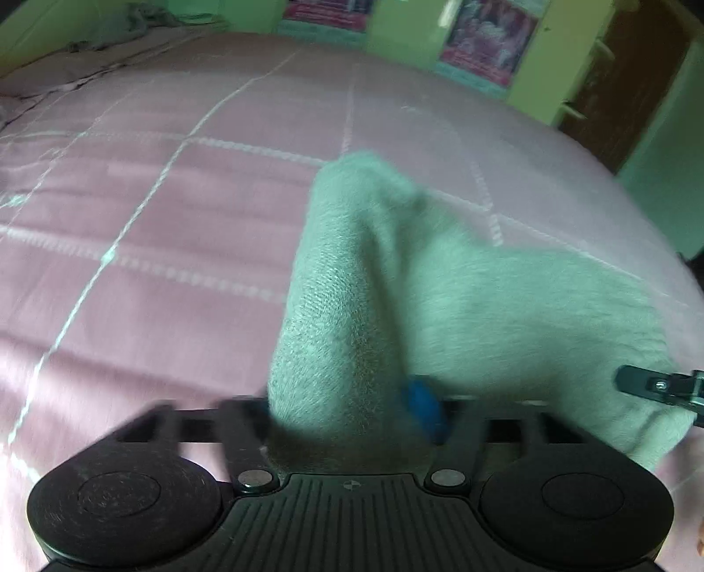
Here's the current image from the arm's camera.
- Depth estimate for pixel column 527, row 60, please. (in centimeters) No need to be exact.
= 116
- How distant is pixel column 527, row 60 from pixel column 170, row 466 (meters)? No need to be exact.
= 1.99
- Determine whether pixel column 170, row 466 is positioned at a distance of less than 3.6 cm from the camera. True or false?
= False
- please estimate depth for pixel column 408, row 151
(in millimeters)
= 433
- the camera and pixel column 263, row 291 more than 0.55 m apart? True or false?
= False
